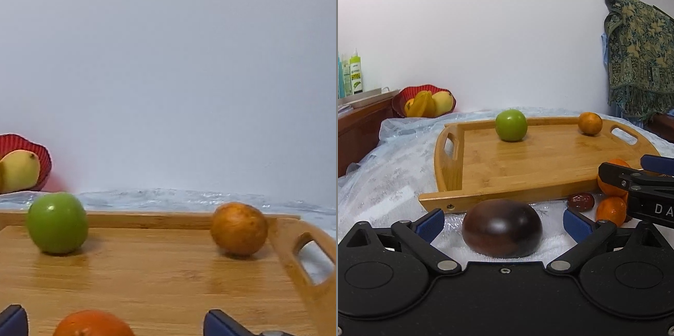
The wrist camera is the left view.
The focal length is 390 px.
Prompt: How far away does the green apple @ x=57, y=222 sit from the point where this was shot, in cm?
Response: It's about 34.7 centimeters away.

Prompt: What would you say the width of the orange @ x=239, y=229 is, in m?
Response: 0.052 meters, roughly.

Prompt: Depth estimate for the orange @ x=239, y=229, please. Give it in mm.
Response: Looks like 319 millimeters.

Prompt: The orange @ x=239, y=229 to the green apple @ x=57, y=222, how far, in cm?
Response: It comes to 16.2 centimeters.

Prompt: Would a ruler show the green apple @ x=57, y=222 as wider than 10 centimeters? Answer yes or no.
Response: no

